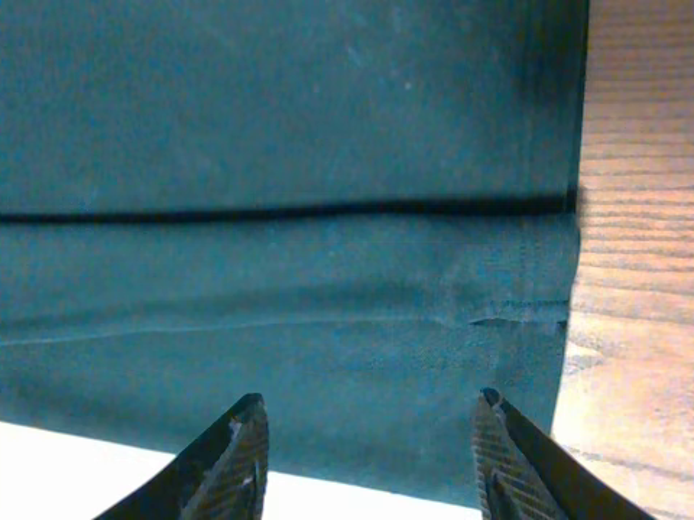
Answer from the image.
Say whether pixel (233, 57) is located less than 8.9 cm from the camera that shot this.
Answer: no
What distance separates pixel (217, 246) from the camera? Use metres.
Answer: about 0.224 m
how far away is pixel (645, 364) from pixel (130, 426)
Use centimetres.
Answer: about 26.4 cm
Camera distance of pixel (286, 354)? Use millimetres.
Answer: about 232 mm
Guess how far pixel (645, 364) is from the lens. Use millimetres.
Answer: about 190 mm
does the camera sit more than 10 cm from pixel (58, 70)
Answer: yes
